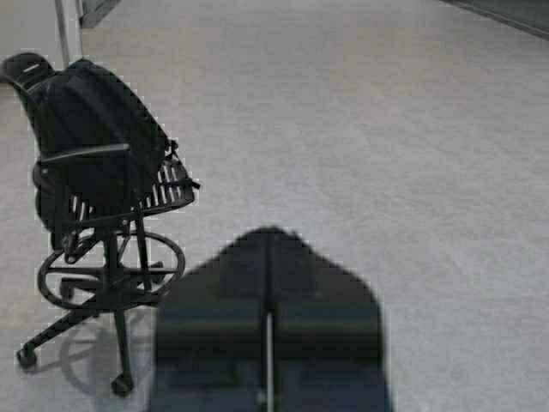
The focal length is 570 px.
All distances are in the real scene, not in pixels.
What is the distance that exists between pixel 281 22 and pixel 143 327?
18.242 feet

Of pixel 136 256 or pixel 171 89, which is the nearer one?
pixel 136 256

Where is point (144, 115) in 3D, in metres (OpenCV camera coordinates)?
(-0.383, -0.308, 1.682)

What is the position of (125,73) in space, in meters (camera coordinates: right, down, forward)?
(-1.217, -1.198, 4.663)

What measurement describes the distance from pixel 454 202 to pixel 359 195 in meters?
0.457

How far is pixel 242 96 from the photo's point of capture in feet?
13.764

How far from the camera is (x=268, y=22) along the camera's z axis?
6754 mm

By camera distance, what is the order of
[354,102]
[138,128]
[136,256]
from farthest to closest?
[354,102], [136,256], [138,128]

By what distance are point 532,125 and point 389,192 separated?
1.561m

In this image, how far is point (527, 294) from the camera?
6.968 ft

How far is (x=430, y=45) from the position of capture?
5.906 m

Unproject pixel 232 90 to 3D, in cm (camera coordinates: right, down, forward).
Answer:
(-31.4, -98.0, 432.1)

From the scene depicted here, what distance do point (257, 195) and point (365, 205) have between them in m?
0.526

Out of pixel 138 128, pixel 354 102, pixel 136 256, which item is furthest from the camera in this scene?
pixel 354 102

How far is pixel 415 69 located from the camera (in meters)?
5.001

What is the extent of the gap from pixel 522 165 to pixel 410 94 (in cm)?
136.3

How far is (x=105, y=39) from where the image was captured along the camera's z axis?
230.40 inches

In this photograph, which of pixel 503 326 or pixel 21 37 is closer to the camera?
pixel 503 326

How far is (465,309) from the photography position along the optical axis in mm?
2037

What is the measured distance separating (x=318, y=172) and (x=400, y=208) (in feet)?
1.732

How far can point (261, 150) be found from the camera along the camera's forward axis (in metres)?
3.290

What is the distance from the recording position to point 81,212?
1.638 metres

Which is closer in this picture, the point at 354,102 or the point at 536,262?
the point at 536,262
